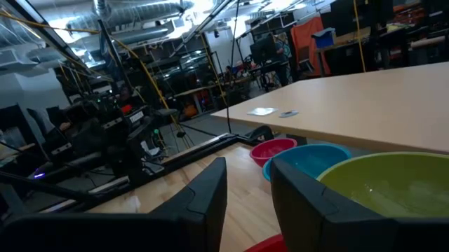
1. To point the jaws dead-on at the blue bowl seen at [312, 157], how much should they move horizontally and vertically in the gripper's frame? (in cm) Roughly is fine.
17 cm to the right; 17 cm down
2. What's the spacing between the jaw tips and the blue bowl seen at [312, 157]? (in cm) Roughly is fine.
41 cm
